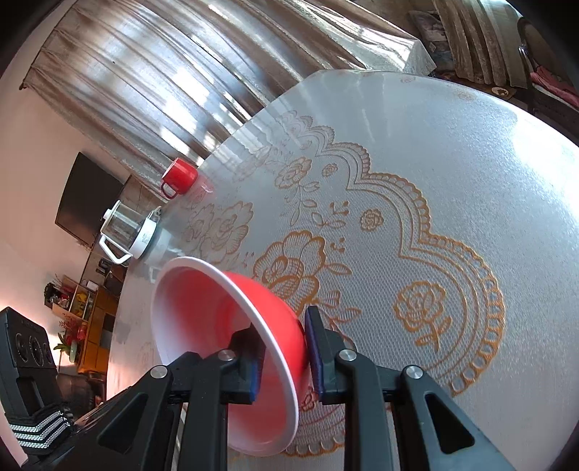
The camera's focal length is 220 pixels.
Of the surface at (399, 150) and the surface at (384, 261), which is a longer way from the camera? the surface at (399, 150)
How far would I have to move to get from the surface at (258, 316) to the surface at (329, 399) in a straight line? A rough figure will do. 40 millimeters
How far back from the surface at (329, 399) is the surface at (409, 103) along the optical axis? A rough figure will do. 140 millimeters
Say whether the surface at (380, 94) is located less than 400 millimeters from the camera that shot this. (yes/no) yes
